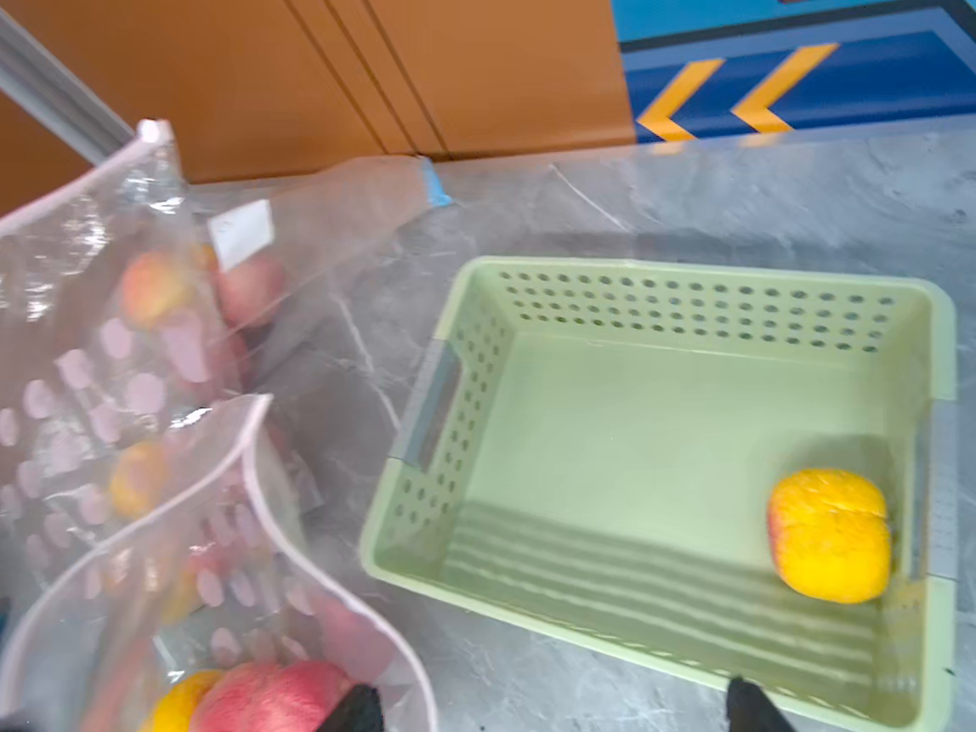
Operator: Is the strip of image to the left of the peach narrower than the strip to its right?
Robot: no
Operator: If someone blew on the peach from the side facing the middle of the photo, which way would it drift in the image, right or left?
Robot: right
